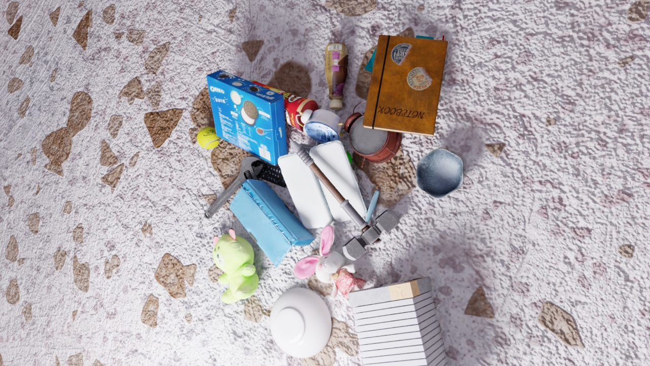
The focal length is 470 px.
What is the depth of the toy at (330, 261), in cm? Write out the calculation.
Edges: (324, 227), (360, 288)
Real size across the line of sight ≈ 17.5 cm
Size in pixels = sqrt((360 - 324)^2 + (288 - 227)^2) = 71 px
Distance from the camera = focal length * real size / size in pixels = 470 * 17.5 / 71 = 115.8 cm
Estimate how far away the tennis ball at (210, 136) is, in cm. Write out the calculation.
Edges: (202, 128), (213, 148)
Real size across the line of sight ≈ 6.8 cm
Size in pixels = sqrt((213 - 202)^2 + (148 - 128)^2) = 23 px
Distance from the camera = focal length * real size / size in pixels = 470 * 6.8 / 23 = 139.0 cm
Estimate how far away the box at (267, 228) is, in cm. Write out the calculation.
Edges: (246, 180), (299, 246)
Real size across the line of sight ≈ 22.5 cm
Size in pixels = sqrt((299 - 246)^2 + (246 - 180)^2) = 85 px
Distance from the camera = focal length * real size / size in pixels = 470 * 22.5 / 85 = 124.4 cm
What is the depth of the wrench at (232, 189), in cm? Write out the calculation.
Edges: (253, 156), (209, 218)
Real size across the line of sight ≈ 21.7 cm
Size in pixels = sqrt((253 - 209)^2 + (218 - 156)^2) = 76 px
Distance from the camera = focal length * real size / size in pixels = 470 * 21.7 / 76 = 134.2 cm
